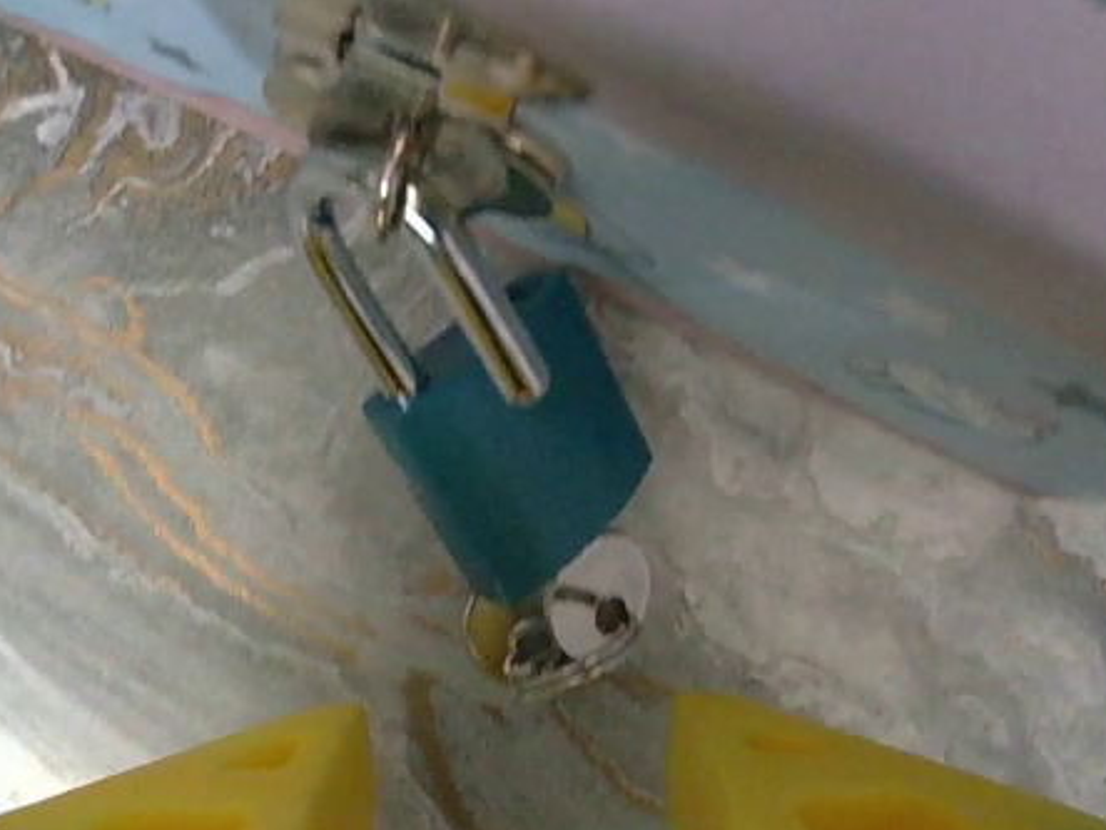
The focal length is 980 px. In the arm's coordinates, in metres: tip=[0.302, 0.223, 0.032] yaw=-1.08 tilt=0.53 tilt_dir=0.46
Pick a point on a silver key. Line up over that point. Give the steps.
Silver key: pixel (586, 611)
Spot straight below the gripper: (516, 701)
Offset right in the image: about 0.008 m
Offset up in the image: about 0.011 m
Image right, in the arm's axes = (cos(yaw), sin(yaw)) = (cos(-1.08), sin(-1.08)) = (0.471, -0.882)
Image up, in the arm's axes = (-sin(yaw), cos(yaw)) = (0.882, 0.471)
Move = offset right * image right + offset up * image up = 0.008 * (0.471, -0.882) + 0.011 * (0.882, 0.471) = (0.013, -0.002) m
Goal = tip + move = (0.302, 0.223) + (0.013, -0.002) = (0.315, 0.221) m
Distance to move = sqrt(0.013^2 + (-0.002)^2) = 0.013 m
Lined up before the move (within 0.02 m)? 0.013 < 0.02, so yes
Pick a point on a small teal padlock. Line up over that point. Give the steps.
Small teal padlock: pixel (506, 432)
Spot straight below the gripper: (516, 701)
Offset right in the image: about -0.001 m
Offset up in the image: about 0.030 m
Image right, in the arm's axes = (cos(yaw), sin(yaw)) = (cos(-1.08), sin(-1.08)) = (0.471, -0.882)
Image up, in the arm's axes = (-sin(yaw), cos(yaw)) = (0.882, 0.471)
Move = offset right * image right + offset up * image up = -0.001 * (0.471, -0.882) + 0.030 * (0.882, 0.471) = (0.026, 0.015) m
Goal = tip + move = (0.302, 0.223) + (0.026, 0.015) = (0.328, 0.238) m
Distance to move = sqrt(0.026^2 + 0.015^2) = 0.030 m
Lined up before the move (within 0.02 m)? 0.030 >= 0.02, so no
